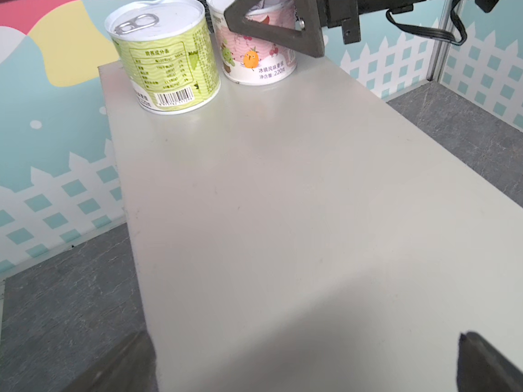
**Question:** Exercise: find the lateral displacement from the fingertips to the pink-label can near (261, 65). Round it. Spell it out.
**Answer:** Left by three centimetres.

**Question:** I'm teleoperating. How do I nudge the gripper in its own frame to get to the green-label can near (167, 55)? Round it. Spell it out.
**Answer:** Left by ten centimetres, then up by six centimetres, then forward by eighteen centimetres.

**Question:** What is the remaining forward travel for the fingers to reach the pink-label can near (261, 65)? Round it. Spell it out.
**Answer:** Twenty-two centimetres.

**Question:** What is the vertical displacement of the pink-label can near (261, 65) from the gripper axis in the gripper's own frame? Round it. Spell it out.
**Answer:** Up by five centimetres.

